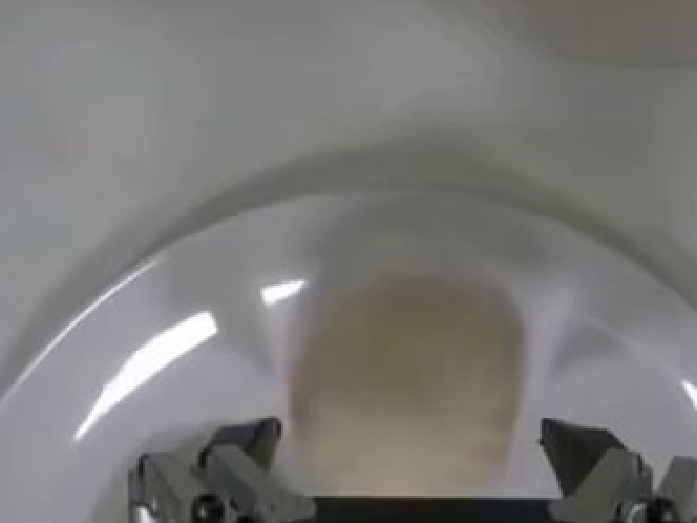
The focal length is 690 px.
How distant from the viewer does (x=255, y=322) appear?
251mm

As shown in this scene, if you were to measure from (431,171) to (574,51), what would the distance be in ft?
0.249

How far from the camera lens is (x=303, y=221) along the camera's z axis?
24.9 cm

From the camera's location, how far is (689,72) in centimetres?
26.9

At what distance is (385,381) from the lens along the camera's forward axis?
25.4 cm

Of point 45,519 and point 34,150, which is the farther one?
point 34,150

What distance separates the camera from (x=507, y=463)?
9.93 inches

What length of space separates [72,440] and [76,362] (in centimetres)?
2.8

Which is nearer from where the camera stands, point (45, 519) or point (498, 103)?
point (45, 519)

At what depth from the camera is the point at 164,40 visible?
0.911 ft

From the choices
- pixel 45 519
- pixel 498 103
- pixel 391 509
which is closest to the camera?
pixel 391 509

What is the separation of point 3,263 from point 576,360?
0.221 meters

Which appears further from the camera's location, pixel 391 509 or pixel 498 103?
pixel 498 103

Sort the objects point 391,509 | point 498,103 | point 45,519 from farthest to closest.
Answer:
point 498,103 → point 45,519 → point 391,509

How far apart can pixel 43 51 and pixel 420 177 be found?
0.520 feet

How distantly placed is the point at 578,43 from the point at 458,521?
0.200 meters

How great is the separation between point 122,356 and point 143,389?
1.4 centimetres

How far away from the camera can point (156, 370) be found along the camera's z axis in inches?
9.83

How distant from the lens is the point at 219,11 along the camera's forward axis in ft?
0.913

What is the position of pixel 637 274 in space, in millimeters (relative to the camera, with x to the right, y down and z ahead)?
(106, 5, 246)

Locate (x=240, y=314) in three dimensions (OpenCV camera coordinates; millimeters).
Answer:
(-39, 19, 250)

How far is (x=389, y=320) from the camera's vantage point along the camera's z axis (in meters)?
0.253

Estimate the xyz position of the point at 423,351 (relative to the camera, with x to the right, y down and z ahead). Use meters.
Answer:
(0.028, 0.033, 0.253)
